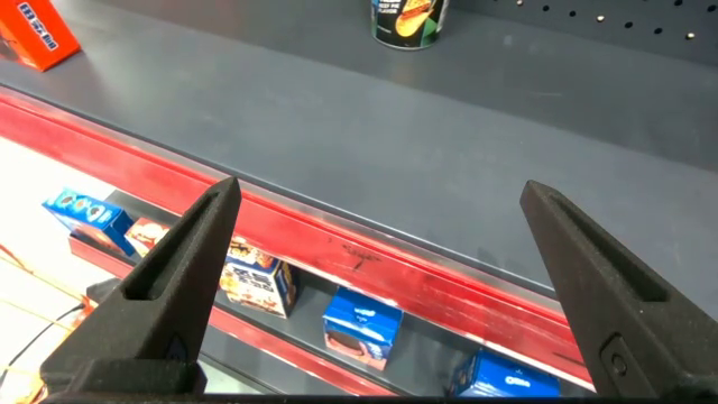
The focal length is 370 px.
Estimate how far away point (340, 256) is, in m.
0.221
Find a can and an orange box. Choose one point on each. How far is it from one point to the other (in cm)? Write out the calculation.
Can: pixel (407, 20), depth ≈ 31.0 cm
Orange box: pixel (38, 40), depth ≈ 29.4 cm
Offset across the image ≈ 30.1 cm
Depth offset = 31.0 − 29.4 = 1.6 cm
Distance = √(offset across the image² + depth offset²) = √(30.1² + 1.6²) = 30.1 cm
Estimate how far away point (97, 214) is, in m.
0.591
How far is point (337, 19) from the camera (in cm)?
34.4
